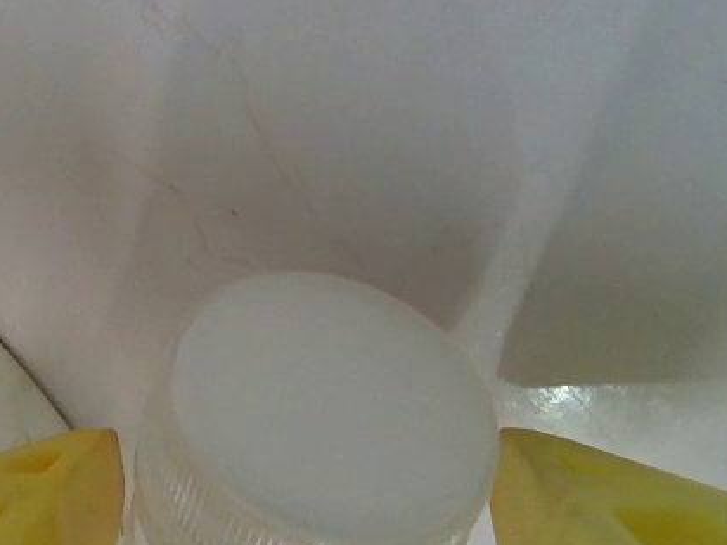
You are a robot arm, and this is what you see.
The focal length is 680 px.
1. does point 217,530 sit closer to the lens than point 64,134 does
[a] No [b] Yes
b
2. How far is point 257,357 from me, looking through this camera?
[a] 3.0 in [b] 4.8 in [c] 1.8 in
a
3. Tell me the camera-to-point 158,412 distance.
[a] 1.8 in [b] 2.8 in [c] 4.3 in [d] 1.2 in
b
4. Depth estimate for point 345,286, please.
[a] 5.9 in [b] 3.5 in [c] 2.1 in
b
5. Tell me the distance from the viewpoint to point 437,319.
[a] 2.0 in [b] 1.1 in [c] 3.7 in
c
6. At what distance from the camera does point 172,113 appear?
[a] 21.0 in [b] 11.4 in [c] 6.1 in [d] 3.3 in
d
